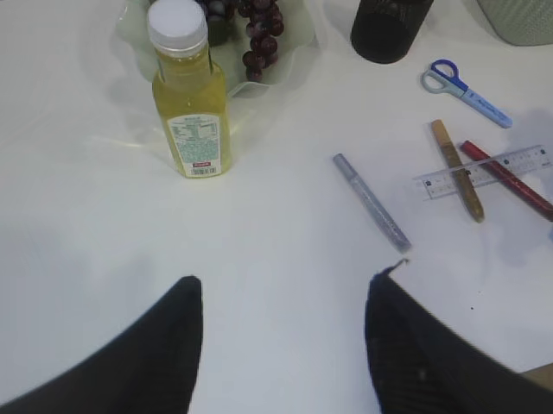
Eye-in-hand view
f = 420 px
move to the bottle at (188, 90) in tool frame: left 7.2 cm, up 2.9 cm and forward 23.3 cm
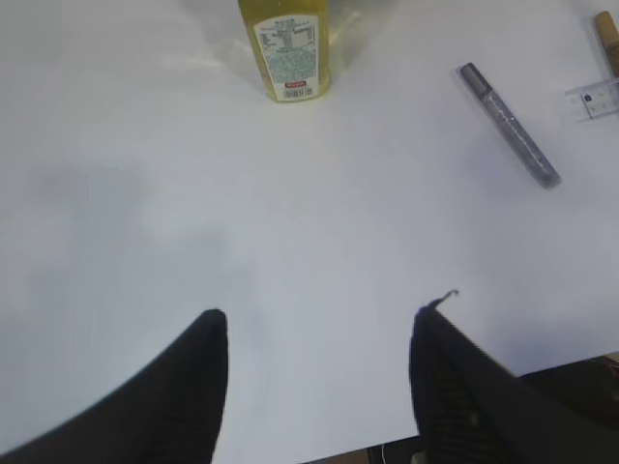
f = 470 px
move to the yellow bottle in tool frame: left 1.9 cm, up 7.5 cm and forward 23.8 cm
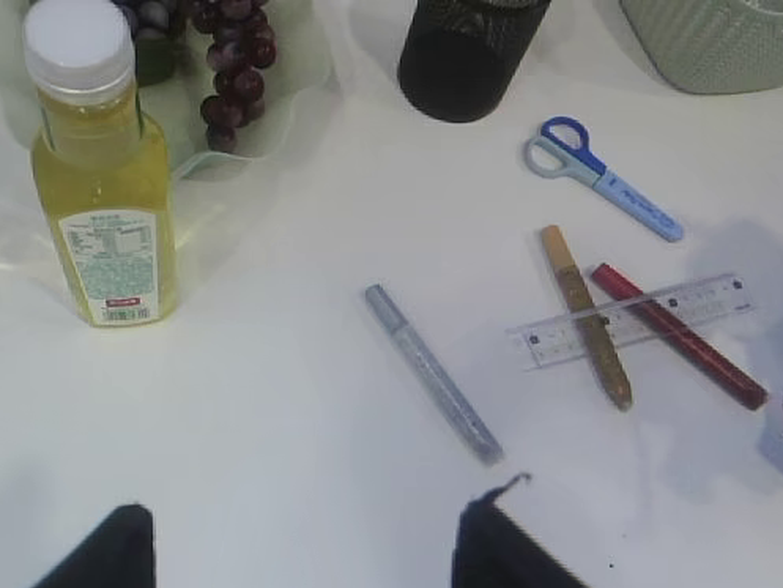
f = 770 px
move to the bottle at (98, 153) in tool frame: left 8.3 cm, up 3.4 cm and forward 22.8 cm
